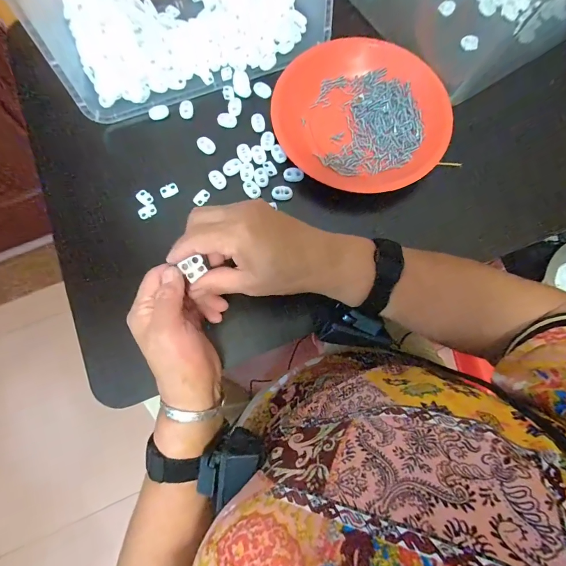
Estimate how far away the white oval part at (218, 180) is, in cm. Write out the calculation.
Endpoints: (211, 170), (223, 188)
True span ≈ 2.4 cm
Apparent span = sqrt((223 - 211)^2 + (188 - 170)^2) = 22 px
Focal length ≈ 330 px
Depth = focal length * true span / apparent span = 330 * 2.4 / 22 = 36.0 cm
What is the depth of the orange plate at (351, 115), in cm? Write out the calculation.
Endpoints: (270, 115), (453, 115)
True span ≈ 20.6 cm
Apparent span = 453 - 270 = 183 px
Depth = focal length * true span / apparent span = 330 * 20.6 / 183 = 37.1 cm
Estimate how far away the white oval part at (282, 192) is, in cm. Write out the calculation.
Endpoints: (271, 193), (293, 193)
True span ≈ 2.4 cm
Apparent span = 293 - 271 = 22 px
Depth = focal length * true span / apparent span = 330 * 2.4 / 22 = 36.0 cm
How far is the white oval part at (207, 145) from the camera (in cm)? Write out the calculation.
Endpoints: (197, 139), (214, 152)
True span ≈ 2.5 cm
Apparent span = sqrt((214 - 197)^2 + (152 - 139)^2) = 21 px
Depth = focal length * true span / apparent span = 330 * 2.5 / 21 = 39.3 cm
